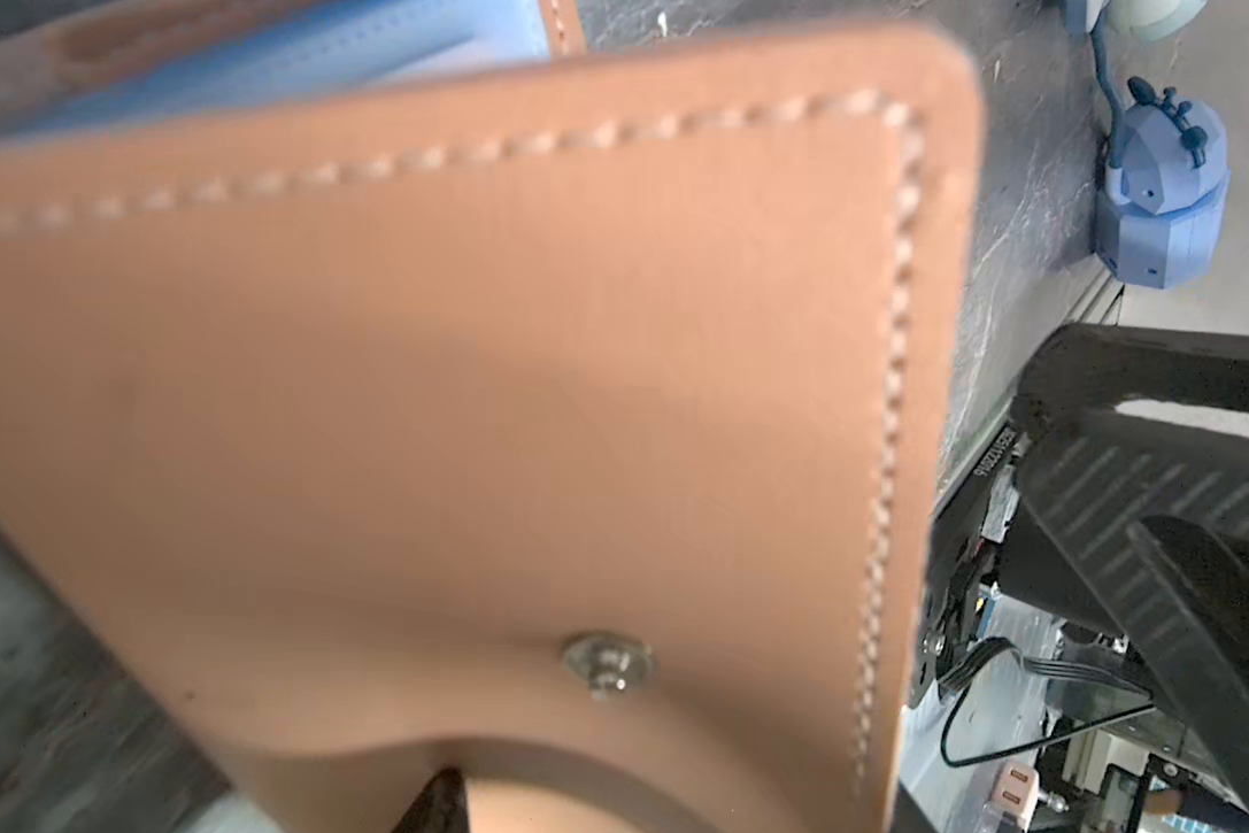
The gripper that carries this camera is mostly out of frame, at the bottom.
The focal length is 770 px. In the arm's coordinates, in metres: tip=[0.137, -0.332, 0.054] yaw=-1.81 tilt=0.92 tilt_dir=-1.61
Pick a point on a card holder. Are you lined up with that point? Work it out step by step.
Card holder: at (649, 301)
Going straight down, the gripper lands at: (658, 820)
Offset right in the image ≈ -0.021 m
Offset up in the image ≈ 0.067 m
Image right, in the arm's axes = (cos(yaw), sin(yaw)) = (cos(-1.81), sin(-1.81)) = (-0.237, -0.972)
Image up, in the arm's axes = (-sin(yaw), cos(yaw)) = (0.972, -0.237)
Move = offset right · image right + offset up · image up = -0.021 · (-0.237, -0.972) + 0.067 · (0.972, -0.237) = (0.070, 0.005) m
Goal = tip + move = (0.137, -0.332) + (0.070, 0.005) = (0.207, -0.327) m
Length of the move = √(0.070² + 0.005²) = 0.070 m
Lined up (within 0.02 m)? 0.070 ≥ 0.02, so no
